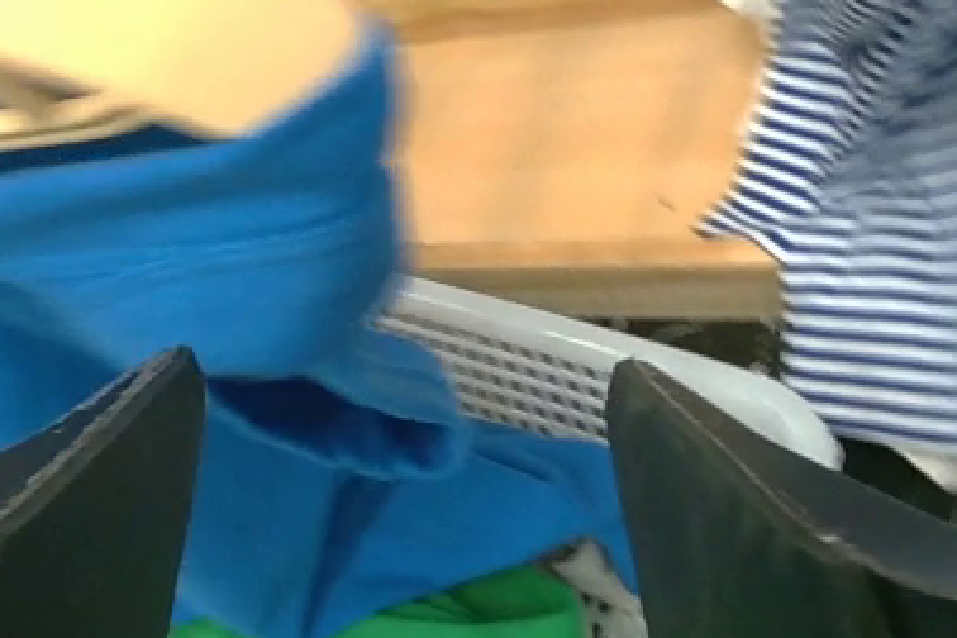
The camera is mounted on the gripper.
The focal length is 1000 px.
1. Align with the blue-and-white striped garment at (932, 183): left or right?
Going by the photo, right.
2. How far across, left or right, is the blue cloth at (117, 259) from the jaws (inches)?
Best guess: 1.8 in left.
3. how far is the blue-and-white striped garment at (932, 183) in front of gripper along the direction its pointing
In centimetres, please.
Estimated 20.6 cm.
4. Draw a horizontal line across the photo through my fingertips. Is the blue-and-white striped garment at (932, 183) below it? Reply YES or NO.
NO.
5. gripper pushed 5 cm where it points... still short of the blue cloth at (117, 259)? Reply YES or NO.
NO
